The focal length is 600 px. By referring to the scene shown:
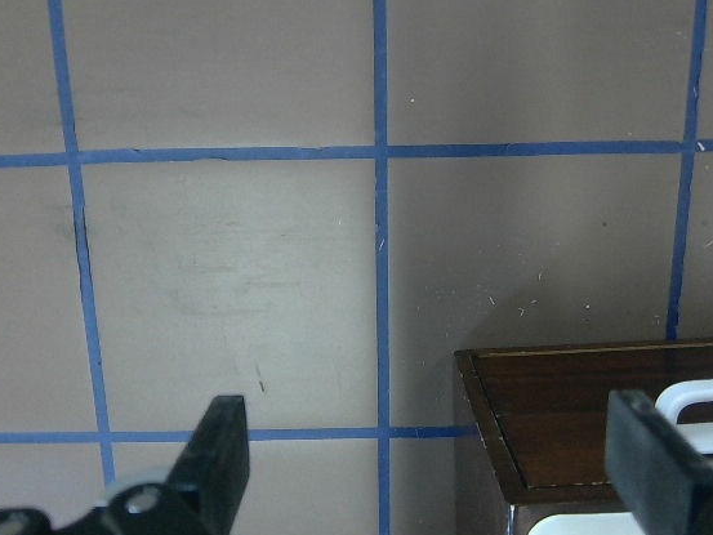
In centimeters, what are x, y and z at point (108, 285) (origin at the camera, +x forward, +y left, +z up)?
(49.1, 19.7, -1.4)

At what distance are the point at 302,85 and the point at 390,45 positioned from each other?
7.2cm

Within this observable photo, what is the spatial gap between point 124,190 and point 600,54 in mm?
376

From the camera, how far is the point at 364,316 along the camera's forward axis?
0.489 m

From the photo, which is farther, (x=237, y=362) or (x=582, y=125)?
(x=237, y=362)

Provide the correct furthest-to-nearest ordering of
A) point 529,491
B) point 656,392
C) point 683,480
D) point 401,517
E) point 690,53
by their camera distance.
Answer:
point 401,517 > point 690,53 > point 656,392 > point 529,491 > point 683,480

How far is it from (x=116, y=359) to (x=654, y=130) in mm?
463

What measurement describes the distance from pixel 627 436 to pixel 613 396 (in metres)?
0.011

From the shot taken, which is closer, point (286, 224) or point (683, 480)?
point (683, 480)

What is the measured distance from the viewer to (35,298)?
496 millimetres

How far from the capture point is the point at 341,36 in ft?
1.451

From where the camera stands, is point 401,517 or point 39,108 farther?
point 401,517

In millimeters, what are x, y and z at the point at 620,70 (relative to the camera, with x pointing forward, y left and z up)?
(440, -198, 148)

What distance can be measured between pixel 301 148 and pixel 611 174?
24.1 centimetres

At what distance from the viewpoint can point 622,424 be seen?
131mm

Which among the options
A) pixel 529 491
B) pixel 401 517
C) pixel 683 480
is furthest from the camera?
pixel 401 517

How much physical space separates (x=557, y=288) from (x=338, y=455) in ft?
0.756

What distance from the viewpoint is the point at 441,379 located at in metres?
0.498

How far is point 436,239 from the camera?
18.60 inches

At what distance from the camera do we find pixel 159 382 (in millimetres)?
508

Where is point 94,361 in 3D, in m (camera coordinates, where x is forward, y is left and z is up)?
(0.506, 0.214, -0.077)

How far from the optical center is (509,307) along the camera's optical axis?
0.482 m

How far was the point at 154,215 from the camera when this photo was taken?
0.477 metres
